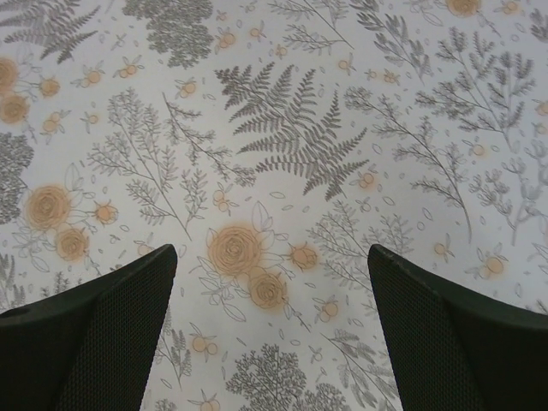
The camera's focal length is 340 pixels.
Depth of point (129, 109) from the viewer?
~304 millimetres.
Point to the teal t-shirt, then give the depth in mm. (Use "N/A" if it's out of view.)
N/A
